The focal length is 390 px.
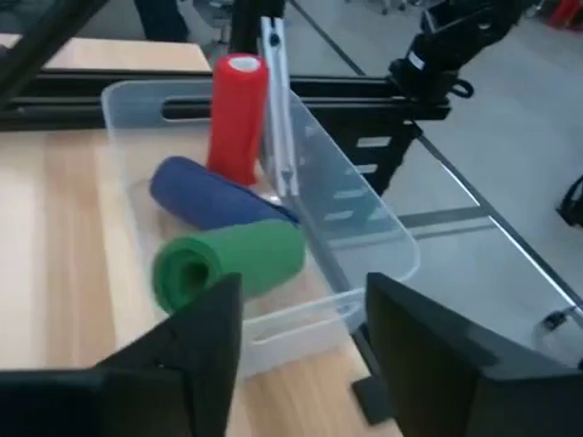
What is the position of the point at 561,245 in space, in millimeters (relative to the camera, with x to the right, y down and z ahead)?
(1220, 124, 1818)

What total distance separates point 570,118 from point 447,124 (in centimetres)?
118.8

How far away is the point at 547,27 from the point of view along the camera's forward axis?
4.773 meters

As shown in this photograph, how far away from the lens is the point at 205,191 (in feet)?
0.852

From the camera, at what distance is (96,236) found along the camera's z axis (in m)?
0.269

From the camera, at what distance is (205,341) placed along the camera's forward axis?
67 mm

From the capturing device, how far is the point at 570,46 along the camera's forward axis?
170.48 inches

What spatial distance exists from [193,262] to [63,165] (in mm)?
217

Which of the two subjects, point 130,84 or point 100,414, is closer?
point 100,414

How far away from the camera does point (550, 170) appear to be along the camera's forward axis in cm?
230.0

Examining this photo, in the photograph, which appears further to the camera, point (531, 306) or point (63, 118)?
point (531, 306)

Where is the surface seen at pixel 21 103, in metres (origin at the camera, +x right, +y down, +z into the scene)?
(-0.230, -0.098, 0.322)

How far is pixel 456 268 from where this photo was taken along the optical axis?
1555mm

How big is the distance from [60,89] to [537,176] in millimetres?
2431

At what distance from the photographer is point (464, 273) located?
154.9 cm

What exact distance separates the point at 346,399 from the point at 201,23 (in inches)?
83.53

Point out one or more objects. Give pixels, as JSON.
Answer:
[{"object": "clear tray", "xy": [356, 200]}]

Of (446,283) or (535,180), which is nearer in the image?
(446,283)
